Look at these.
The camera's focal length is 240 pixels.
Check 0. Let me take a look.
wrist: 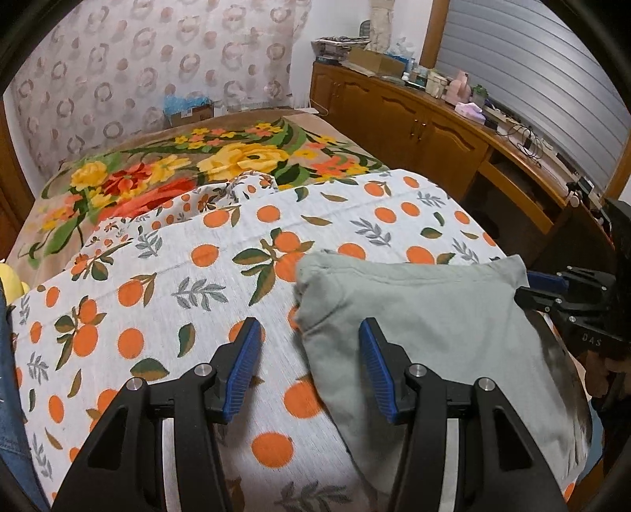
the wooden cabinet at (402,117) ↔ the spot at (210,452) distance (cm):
144.3
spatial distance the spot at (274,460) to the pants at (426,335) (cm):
10.9
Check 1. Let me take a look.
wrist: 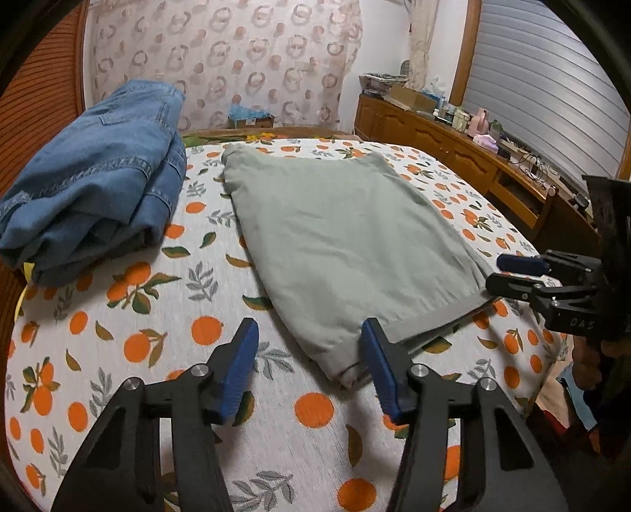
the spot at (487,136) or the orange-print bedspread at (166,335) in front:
orange-print bedspread at (166,335)
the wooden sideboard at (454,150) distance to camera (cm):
115.2
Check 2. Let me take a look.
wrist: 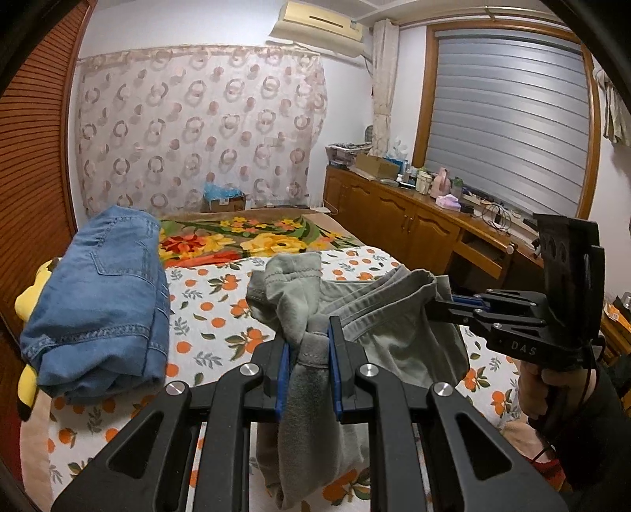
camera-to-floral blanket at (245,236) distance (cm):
117.9
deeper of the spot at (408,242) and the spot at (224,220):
spot at (408,242)
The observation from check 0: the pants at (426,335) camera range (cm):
13.0
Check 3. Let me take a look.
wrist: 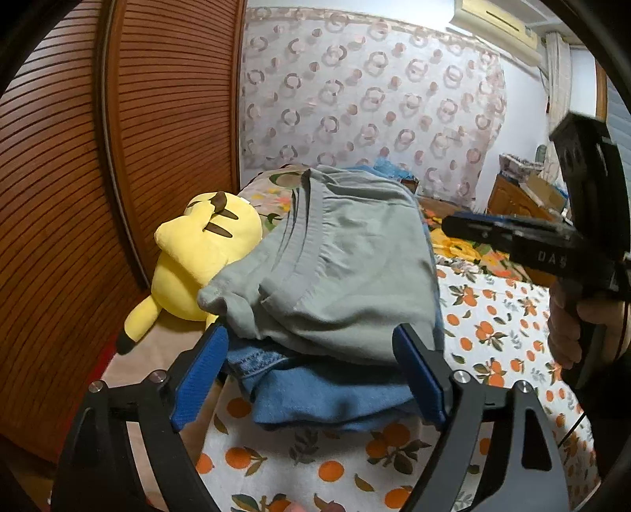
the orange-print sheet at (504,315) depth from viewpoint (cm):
28.9
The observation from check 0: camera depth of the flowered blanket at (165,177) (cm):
65.1
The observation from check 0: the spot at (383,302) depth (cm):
13.4
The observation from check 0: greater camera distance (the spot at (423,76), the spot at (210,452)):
spot at (423,76)
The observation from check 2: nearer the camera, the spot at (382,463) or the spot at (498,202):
spot at (382,463)
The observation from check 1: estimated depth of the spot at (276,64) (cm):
139.9
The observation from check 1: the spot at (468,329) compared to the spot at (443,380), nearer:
spot at (443,380)
